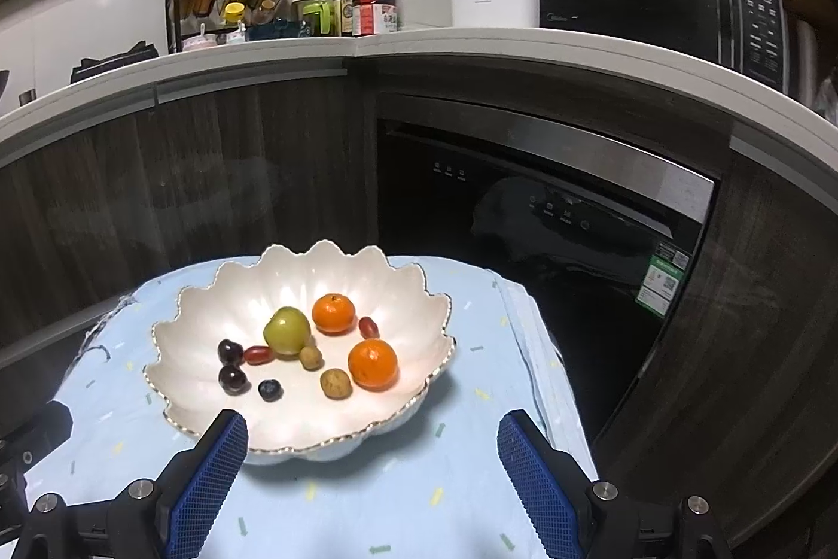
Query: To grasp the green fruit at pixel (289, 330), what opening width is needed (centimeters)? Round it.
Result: Maybe 4 cm.
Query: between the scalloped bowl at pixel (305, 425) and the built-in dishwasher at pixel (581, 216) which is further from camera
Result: The more distant is the built-in dishwasher.
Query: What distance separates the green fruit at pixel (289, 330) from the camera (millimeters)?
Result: Close to 350 mm.
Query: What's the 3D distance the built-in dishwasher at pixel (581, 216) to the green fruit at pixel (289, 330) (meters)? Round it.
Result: The distance is about 0.37 m.
